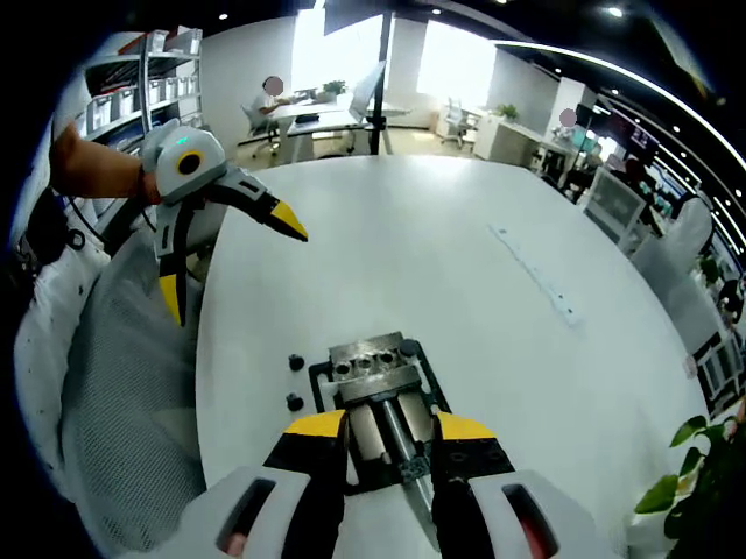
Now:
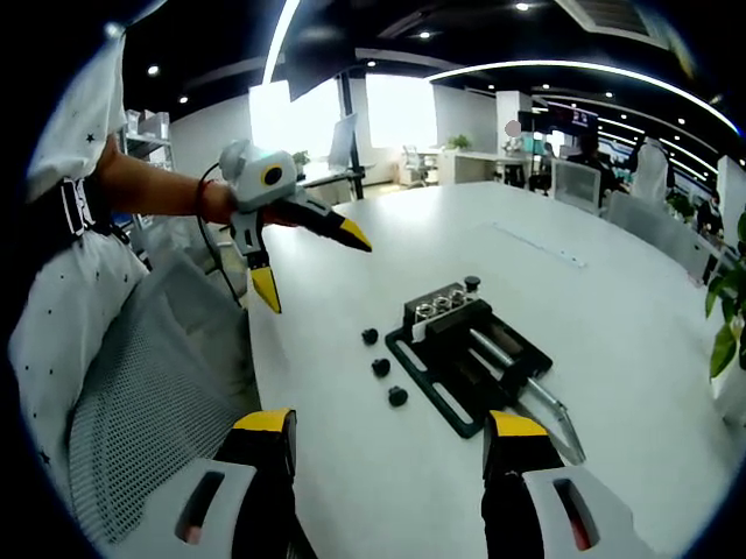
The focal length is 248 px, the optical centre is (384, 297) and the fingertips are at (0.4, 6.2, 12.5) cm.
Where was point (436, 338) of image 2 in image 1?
[343, 404]
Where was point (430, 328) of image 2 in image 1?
[340, 394]
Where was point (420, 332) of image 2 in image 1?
[328, 395]
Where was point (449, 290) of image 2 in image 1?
[385, 342]
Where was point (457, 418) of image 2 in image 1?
[345, 478]
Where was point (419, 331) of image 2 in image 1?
[329, 389]
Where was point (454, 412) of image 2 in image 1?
[343, 471]
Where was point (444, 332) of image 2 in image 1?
[353, 401]
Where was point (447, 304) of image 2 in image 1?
[369, 365]
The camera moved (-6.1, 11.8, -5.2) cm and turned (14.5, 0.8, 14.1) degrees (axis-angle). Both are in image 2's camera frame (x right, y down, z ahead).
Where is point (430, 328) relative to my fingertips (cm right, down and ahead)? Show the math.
In image 1: (340, 394)
Lens distortion: small
With the camera's turn undone = (340, 394) rotated by (-14.5, -0.8, -14.1) degrees = (367, 486)
Shift in y = 486 − 328 = 158 px
Pixels from centre = 486 − 297 = 189 px
Depth = (focal length × move down − pixels from centre × move ahead) ÷ shift = (248 × 11.8 − 189 × (-5.2)) ÷ 158 = (2926.4 − (-982.8)) ÷ 158 = 3909.2 ÷ 158 = 24.7 cm
Right of the camera ≈ 4.7 cm
Down from the camera ≈ 3.2 cm
From the fingertips = (right, down, depth) − fingertips = (4.7, 3.2, 24.7) − (0.4, 6.2, 12.5) = (4.3, -3.0, 12.2) cm
Would the fingertips close on that exact spot? no
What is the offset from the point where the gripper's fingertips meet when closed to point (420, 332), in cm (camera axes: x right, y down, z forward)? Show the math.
In image 1: (328, 395)
Lens distortion: small
With the camera's turn undone = (328, 395) rotated by (-14.5, -0.8, -14.1) degrees = (353, 491)
Shift in y = 491 − 332 = 159 px
Pixels from centre = 491 − 297 = 194 px
Depth = (focal length × move down − pixels from centre × move ahead) ÷ shift = (248 × 11.8 − 194 × (-5.2)) ÷ 159 = (2926.4 − (-1008.8)) ÷ 159 = 3935.2 ÷ 159 = 24.7 cm
Right of the camera = (x − centre x) × depth ÷ focal length = (420 − 384) × 24.7 ÷ 248 = 3.6 cm
Down from the camera = (y − centre y) × depth ÷ focal length = (332 − 297) × 24.7 ÷ 248 = 3.5 cm
From the fingertips = (right, down, depth) − fingertips = (3.6, 3.5, 24.7) − (0.4, 6.2, 12.5) = (3.2, -2.7, 12.2) cm
Would the fingertips close on that exact spot? no
